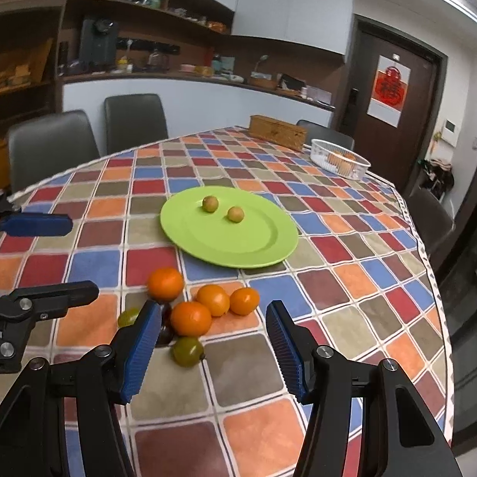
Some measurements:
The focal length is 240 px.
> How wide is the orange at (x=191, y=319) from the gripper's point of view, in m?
0.039
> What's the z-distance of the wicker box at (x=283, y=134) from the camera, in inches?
36.3
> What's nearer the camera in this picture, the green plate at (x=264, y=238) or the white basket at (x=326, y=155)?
green plate
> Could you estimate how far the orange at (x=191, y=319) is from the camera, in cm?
20.9
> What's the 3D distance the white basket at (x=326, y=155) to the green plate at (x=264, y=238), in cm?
57.7
